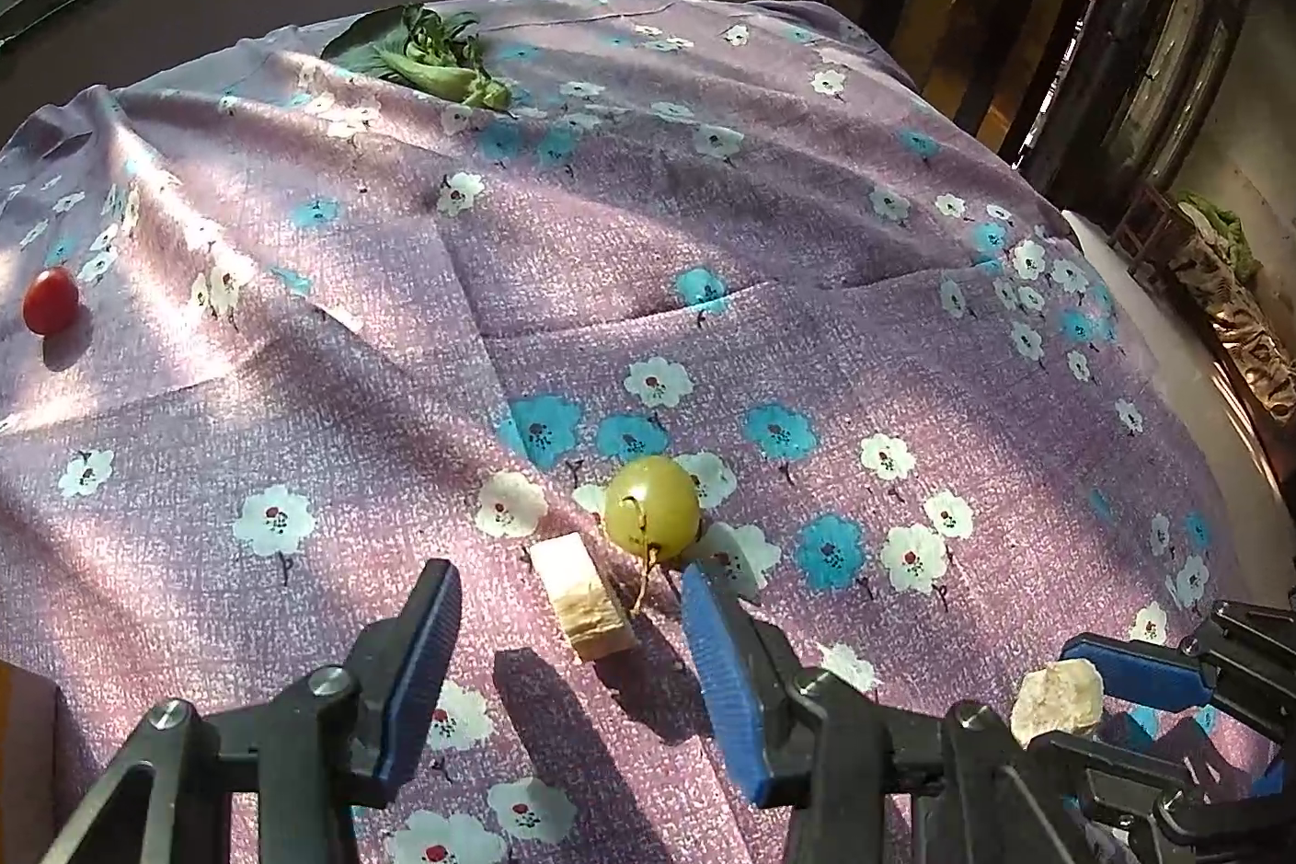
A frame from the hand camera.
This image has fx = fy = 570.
Question: Length of the pale slice (longest side)? No need to be exact.
Answer: 3 cm

Question: For a 2.9 cm opening, is the pale slice narrow enough? Answer yes or no.
Answer: yes

Question: Could you tell me how far apart the pale slice @ [582, 594] and the purple flowered cloth @ [762, 236] really are? No need to be exact.
Answer: 17 cm

Question: How far away from the viewer does the purple flowered cloth sit? No need to be exact.
Answer: 22 cm

